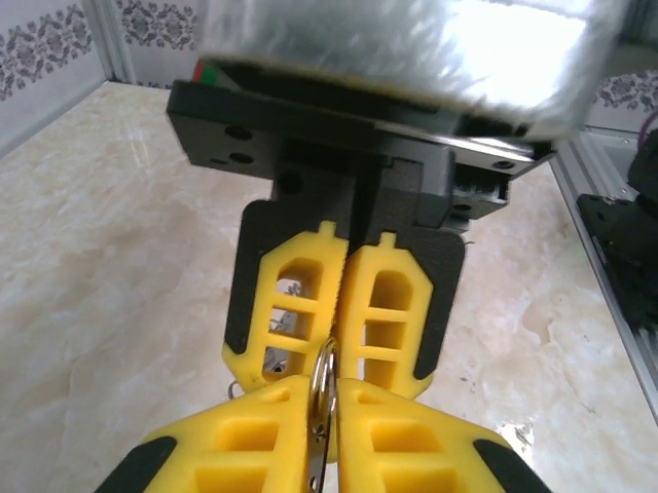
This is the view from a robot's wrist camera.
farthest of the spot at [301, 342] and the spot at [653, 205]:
spot at [653, 205]
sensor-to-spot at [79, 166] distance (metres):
0.499
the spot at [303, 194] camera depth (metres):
0.098
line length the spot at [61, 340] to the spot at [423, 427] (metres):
0.348
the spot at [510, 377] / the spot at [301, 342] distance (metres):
0.287
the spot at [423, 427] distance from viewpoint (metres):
0.071
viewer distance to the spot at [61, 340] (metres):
0.328
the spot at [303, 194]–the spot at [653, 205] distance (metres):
0.437
